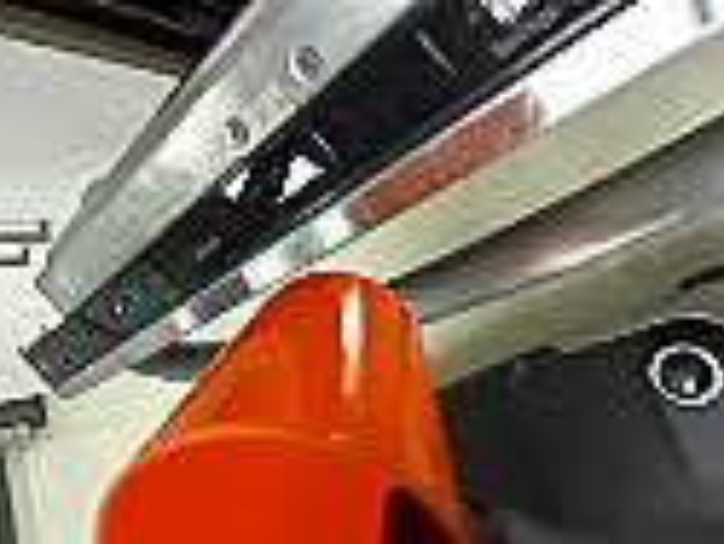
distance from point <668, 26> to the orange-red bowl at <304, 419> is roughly 19 cm
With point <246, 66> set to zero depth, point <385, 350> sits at -10 cm.
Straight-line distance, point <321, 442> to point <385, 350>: 4 cm.
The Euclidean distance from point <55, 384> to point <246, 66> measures 45 cm.
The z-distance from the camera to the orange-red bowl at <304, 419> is 11 cm.
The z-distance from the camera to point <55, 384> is 53 cm.
